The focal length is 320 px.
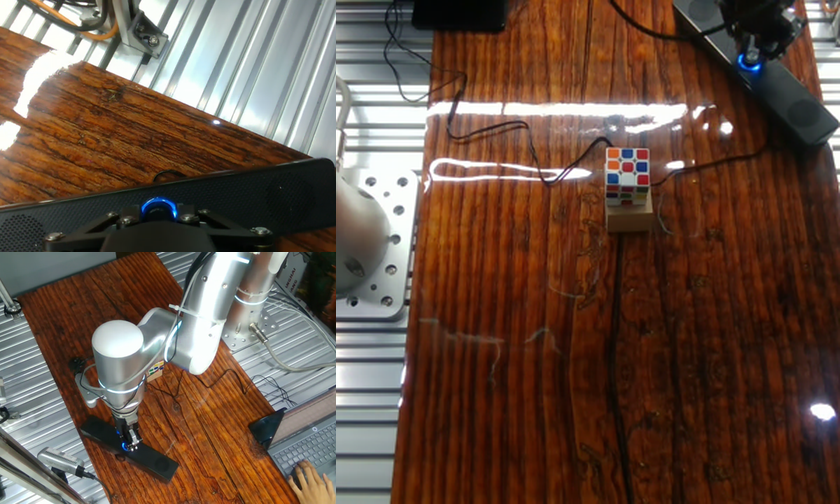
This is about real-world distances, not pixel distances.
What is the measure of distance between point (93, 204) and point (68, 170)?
0.083m

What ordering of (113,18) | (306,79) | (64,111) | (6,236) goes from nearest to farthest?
(6,236) < (113,18) < (64,111) < (306,79)

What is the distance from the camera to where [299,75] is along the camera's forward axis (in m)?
0.365

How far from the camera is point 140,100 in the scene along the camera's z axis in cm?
34.8

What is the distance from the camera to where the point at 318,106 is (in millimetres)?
358

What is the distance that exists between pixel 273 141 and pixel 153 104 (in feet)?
0.445

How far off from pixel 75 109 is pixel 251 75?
7.91 inches

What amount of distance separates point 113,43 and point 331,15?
0.262 metres

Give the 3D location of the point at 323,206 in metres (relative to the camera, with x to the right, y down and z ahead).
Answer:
(0.133, 0.069, 0.274)

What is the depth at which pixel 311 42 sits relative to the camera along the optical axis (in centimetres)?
37.4

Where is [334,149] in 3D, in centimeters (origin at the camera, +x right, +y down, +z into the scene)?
(18.2, 2.6, 34.9)

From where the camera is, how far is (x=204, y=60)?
364 millimetres

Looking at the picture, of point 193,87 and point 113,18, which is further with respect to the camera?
point 193,87

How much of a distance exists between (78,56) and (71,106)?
59mm

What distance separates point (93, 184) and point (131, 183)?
0.039 m

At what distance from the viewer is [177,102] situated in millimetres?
349

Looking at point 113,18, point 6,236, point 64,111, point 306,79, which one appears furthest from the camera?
point 306,79

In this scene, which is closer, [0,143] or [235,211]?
[235,211]

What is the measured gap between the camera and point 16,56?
352mm

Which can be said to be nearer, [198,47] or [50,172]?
[50,172]

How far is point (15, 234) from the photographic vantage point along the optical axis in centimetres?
25.6

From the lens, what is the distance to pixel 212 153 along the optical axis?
33.9 centimetres

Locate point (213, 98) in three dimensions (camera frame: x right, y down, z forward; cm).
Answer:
(5.1, -3.1, 35.5)
